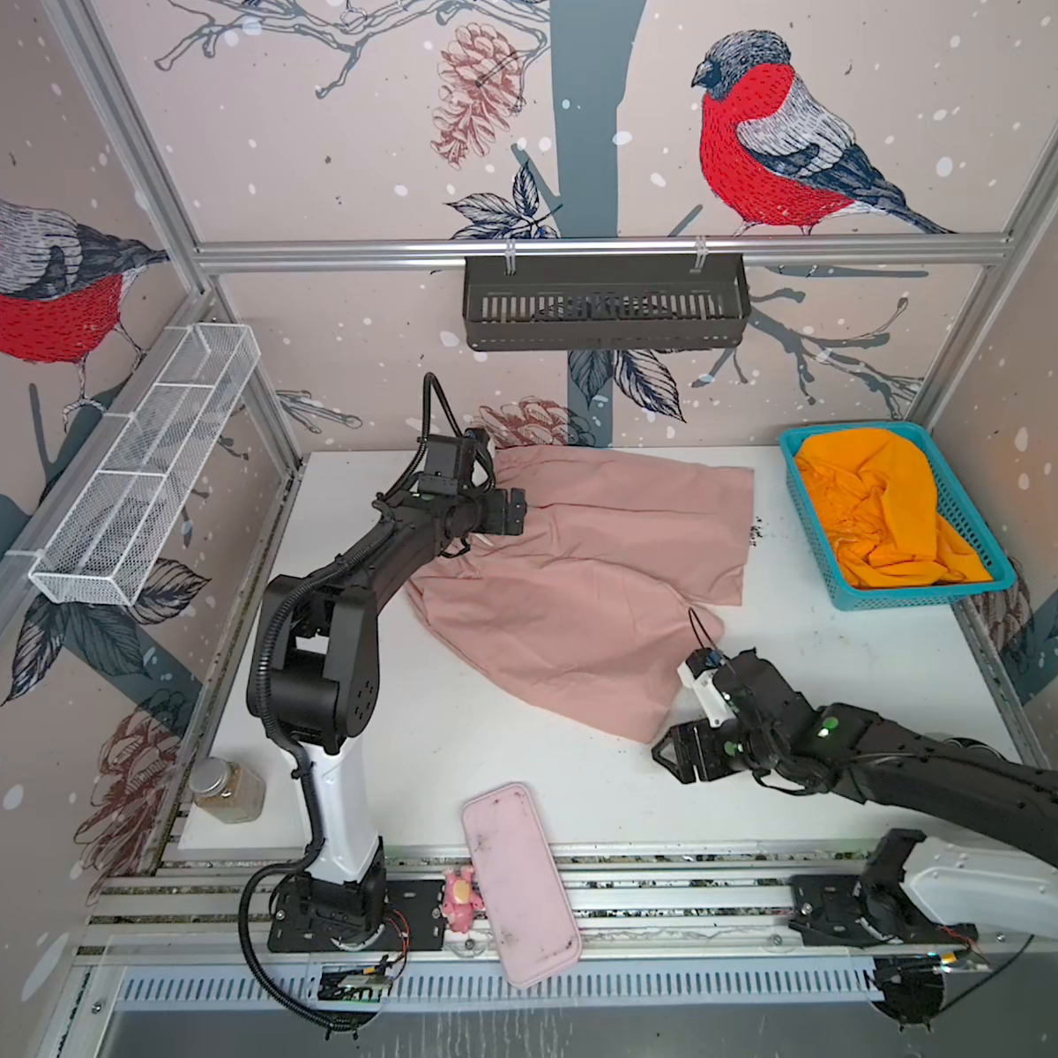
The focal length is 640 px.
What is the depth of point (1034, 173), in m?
0.87
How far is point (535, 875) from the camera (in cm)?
75.4
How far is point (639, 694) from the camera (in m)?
0.89
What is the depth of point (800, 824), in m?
0.81
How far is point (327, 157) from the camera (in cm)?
86.8
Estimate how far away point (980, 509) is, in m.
1.01
